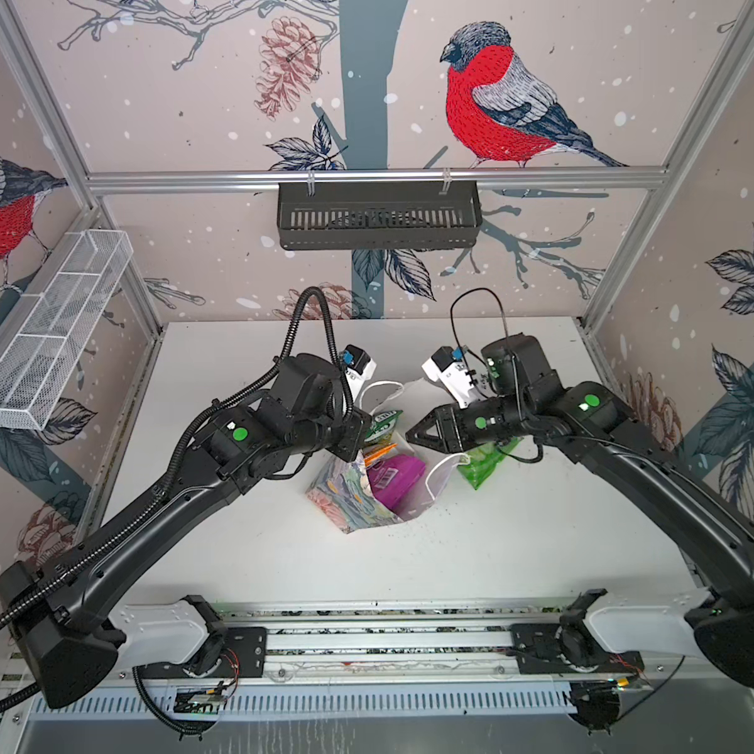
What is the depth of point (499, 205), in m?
1.02
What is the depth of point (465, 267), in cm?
115.4
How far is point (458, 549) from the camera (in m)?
0.86
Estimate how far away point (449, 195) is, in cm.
95.1
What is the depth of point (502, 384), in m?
0.57
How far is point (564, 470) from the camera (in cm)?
96.0
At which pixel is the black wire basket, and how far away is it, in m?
(338, 219), 1.067 m
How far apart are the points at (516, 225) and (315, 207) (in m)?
0.47
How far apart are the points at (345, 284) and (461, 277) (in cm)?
29.9
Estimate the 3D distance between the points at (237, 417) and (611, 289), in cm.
106.6
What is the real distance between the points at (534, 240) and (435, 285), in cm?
25.6
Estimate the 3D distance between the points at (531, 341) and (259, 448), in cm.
34.0
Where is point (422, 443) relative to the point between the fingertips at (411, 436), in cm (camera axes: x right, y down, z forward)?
1.0, 0.5, -3.7
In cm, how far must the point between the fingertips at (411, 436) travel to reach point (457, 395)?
10.9
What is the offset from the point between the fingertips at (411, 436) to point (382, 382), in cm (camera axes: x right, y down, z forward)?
-4.9, -8.4, -5.7
